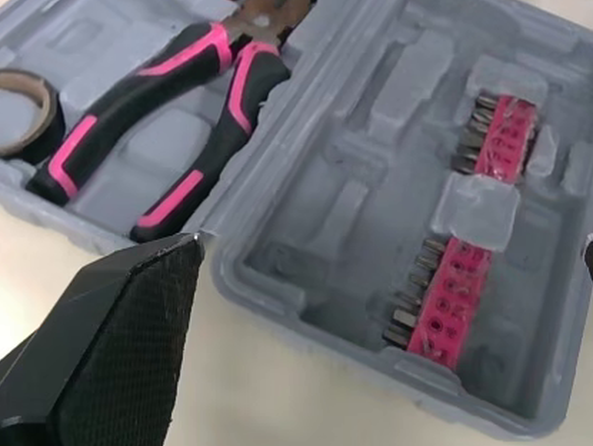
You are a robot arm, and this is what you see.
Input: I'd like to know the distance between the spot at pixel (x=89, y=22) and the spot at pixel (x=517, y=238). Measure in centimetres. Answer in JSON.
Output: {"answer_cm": 19.7}
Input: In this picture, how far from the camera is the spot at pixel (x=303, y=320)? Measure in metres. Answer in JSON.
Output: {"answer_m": 0.184}
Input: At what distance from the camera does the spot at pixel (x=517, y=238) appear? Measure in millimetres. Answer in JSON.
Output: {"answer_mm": 204}
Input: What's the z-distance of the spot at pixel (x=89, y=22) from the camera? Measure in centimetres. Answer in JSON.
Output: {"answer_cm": 24.2}
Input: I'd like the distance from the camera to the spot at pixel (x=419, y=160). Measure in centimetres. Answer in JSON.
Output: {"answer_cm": 22.1}
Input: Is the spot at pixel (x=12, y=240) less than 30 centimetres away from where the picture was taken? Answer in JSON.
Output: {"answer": true}
